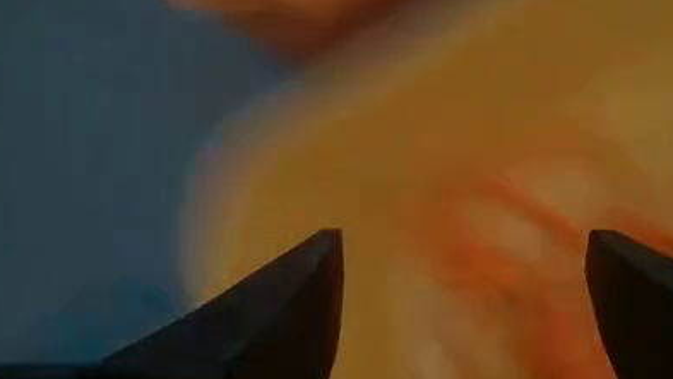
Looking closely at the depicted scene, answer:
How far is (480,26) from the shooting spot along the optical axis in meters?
0.152

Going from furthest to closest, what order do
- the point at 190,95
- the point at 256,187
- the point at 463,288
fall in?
1. the point at 190,95
2. the point at 463,288
3. the point at 256,187

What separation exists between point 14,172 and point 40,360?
0.339 feet

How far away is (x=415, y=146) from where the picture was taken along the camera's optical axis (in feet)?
0.585

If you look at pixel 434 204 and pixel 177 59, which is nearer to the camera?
pixel 434 204

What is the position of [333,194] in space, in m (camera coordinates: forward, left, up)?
(0.181, 0.000, -0.001)

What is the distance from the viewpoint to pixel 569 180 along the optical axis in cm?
18.8

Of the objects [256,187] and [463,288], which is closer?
[256,187]

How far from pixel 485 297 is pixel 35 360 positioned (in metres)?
0.209

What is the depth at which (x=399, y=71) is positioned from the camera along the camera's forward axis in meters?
0.155

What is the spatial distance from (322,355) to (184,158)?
0.196 metres

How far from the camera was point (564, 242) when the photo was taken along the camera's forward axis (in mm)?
183

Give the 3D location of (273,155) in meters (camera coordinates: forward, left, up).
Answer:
(0.163, 0.017, 0.010)

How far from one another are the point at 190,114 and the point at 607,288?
226 millimetres

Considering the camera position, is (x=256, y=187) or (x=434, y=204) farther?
(x=434, y=204)

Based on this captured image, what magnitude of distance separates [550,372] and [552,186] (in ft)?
0.206

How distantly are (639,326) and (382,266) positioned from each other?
5.06 inches

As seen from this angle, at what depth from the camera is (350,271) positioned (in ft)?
0.670

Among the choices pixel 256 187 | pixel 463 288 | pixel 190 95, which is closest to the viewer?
pixel 256 187

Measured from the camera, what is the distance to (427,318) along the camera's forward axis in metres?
0.197

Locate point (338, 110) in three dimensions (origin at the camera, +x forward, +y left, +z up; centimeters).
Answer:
(16.0, -0.1, 2.3)

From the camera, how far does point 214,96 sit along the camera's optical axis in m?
0.275

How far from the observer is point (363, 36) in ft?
0.781
